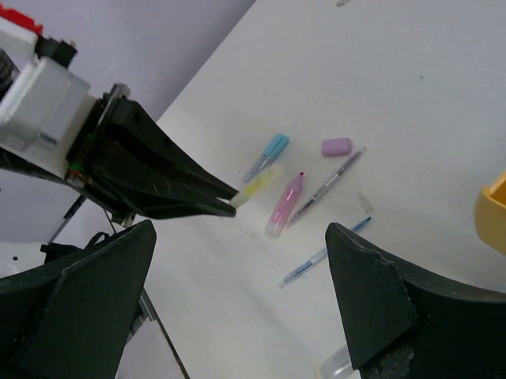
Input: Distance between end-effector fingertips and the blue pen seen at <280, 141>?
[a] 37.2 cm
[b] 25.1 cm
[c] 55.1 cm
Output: [a]
